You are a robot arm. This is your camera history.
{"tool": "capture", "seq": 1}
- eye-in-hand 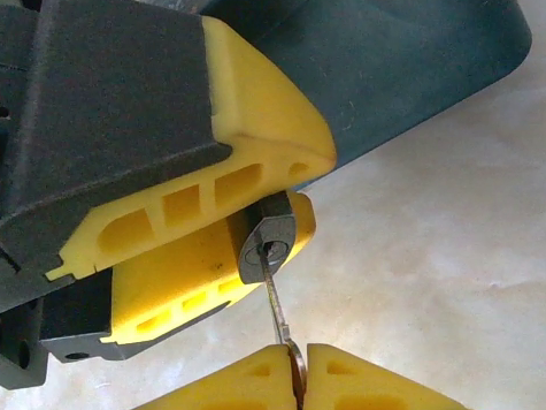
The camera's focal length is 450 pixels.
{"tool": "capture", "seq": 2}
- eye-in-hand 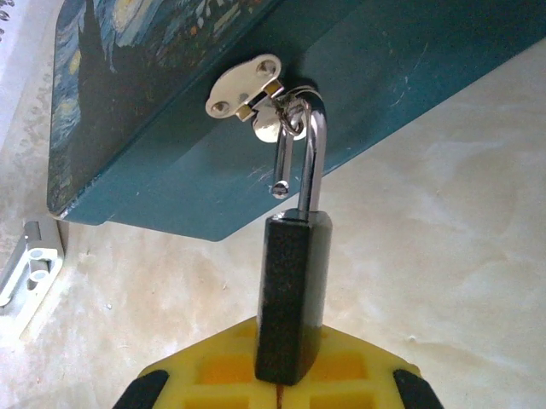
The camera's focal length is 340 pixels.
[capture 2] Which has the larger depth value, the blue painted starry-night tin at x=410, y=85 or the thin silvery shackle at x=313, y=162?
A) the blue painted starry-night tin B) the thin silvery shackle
A
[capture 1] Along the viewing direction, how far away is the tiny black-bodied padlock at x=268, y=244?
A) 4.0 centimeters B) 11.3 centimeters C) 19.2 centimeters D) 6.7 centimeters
B
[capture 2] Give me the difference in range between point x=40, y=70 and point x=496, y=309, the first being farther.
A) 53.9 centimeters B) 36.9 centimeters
B
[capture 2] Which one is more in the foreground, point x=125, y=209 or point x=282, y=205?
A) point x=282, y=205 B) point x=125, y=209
B
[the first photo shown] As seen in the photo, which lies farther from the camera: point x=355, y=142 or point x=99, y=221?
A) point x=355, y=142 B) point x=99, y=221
A
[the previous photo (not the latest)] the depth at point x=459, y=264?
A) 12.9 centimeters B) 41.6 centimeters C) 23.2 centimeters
A
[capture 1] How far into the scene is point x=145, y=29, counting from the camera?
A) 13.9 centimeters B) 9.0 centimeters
B
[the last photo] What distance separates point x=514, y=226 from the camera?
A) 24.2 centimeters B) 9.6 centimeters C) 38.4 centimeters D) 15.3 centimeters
B
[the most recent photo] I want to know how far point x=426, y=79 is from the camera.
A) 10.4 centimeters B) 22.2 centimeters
A
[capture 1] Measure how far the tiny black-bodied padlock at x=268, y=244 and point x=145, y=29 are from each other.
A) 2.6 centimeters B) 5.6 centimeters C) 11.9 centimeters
B
